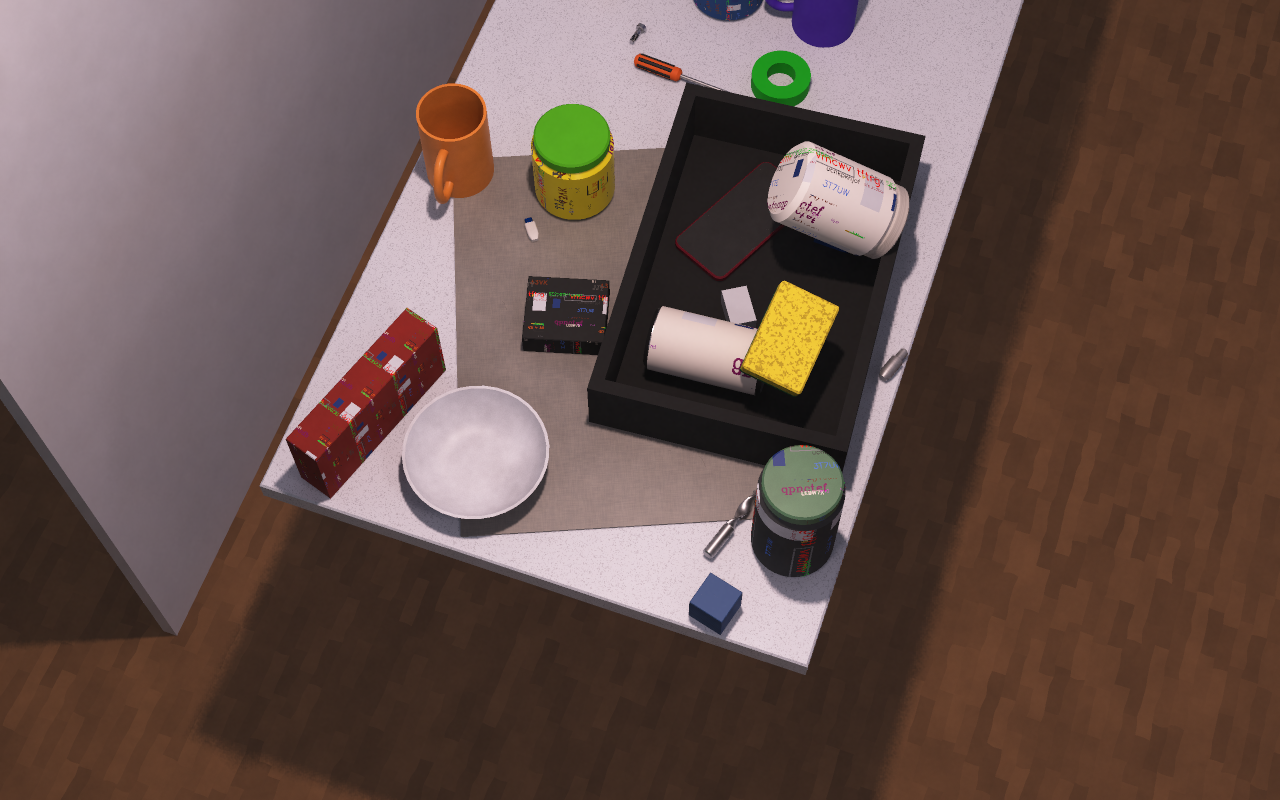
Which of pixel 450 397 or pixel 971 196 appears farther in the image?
pixel 971 196

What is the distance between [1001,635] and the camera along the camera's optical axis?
2.457 meters

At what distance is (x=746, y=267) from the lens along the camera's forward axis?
6.358 ft

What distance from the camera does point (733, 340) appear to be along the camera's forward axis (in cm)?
182.3

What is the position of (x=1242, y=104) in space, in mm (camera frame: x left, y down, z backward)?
(-934, -458, -2843)

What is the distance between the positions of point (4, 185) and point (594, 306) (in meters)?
0.583

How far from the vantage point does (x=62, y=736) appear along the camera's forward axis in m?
2.400

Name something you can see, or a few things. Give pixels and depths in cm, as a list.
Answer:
- bowl [475,452]: 184.1 cm
- jar [797,510]: 166.2 cm

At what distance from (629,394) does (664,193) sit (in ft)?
0.775

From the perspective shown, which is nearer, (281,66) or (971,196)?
(281,66)

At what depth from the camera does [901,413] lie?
2606 mm

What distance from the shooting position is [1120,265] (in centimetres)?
271.4

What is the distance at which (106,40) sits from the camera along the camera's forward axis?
179.0cm

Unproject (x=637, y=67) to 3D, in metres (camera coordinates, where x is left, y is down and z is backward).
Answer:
(0.003, -0.373, -2.058)

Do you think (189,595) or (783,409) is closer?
(783,409)

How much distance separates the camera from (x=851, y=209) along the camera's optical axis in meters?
1.814

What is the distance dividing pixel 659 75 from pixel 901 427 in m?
0.761

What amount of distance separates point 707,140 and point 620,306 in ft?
0.906
